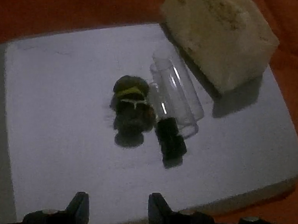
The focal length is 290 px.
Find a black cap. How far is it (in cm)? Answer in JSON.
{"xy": [171, 140], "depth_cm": 29.9}
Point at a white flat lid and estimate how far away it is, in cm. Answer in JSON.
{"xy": [60, 134], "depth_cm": 30.4}
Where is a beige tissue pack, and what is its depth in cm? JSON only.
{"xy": [219, 37], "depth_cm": 29.4}
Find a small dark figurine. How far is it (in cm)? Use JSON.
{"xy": [132, 105], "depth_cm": 29.8}
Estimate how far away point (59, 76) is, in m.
0.329
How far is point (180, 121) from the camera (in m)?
0.321
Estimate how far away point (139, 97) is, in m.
0.304
